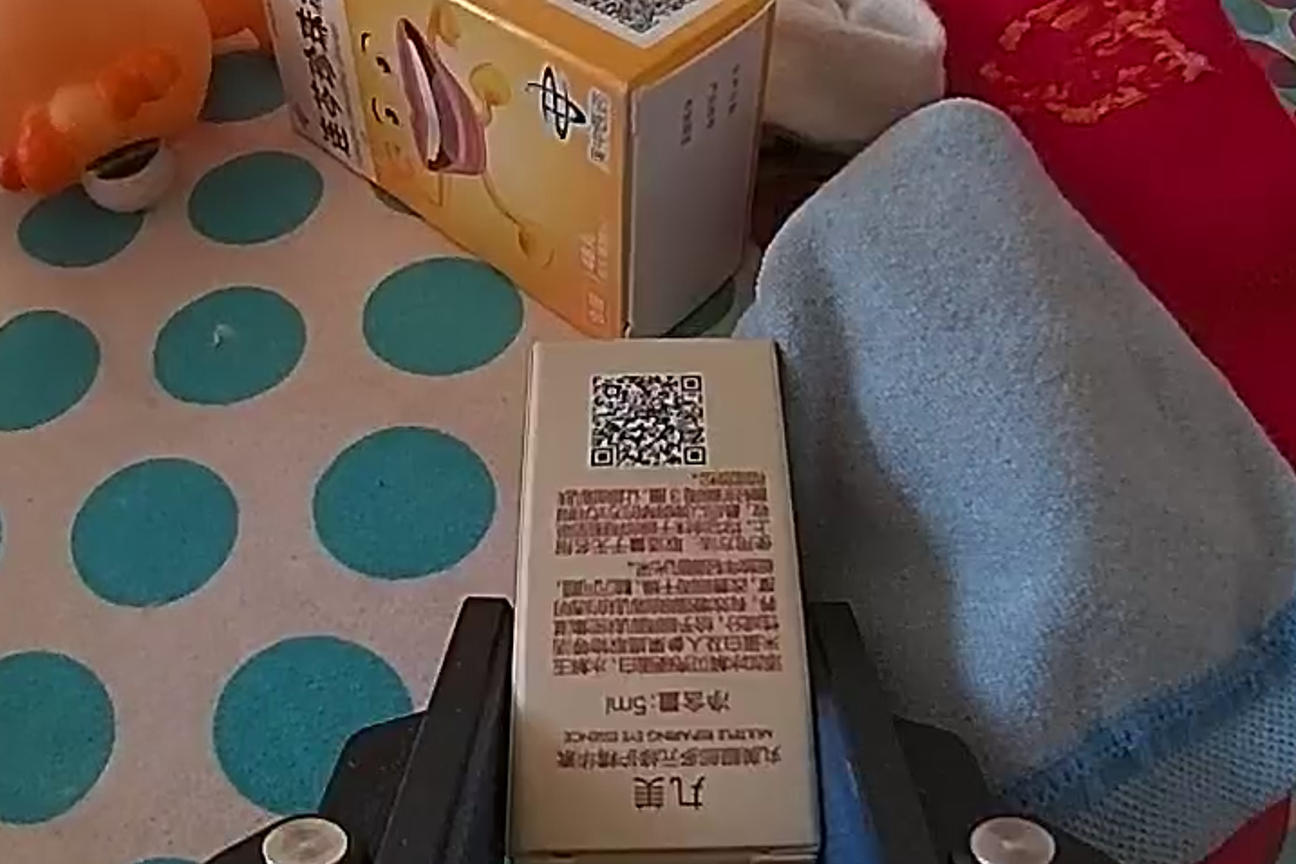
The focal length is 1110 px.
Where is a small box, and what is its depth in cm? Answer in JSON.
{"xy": [662, 761], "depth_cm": 9.8}
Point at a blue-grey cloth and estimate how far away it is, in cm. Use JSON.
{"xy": [1085, 573], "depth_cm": 11.1}
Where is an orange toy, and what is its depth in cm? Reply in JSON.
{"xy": [80, 51], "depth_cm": 15.6}
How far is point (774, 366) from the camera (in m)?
0.126
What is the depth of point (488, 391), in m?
0.162
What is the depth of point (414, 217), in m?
0.184
